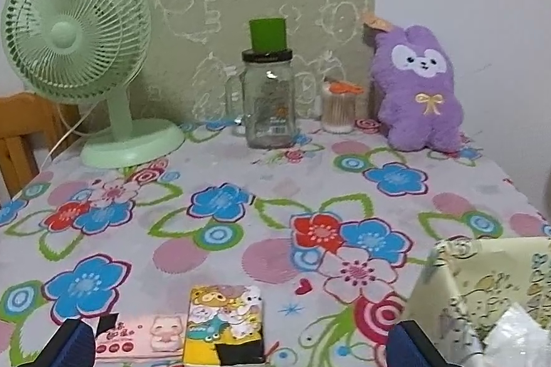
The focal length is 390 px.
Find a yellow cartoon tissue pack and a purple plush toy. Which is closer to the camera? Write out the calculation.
Yellow cartoon tissue pack: at (224, 338), depth ≈ 23.8 cm
Purple plush toy: at (412, 67), depth ≈ 50.3 cm
Compare the depths: 23.8 < 50.3
Answer: yellow cartoon tissue pack
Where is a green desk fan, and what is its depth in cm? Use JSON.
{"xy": [78, 10], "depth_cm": 38.8}
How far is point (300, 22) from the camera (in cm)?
58.0
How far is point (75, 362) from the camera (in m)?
0.097
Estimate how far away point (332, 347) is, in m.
0.256
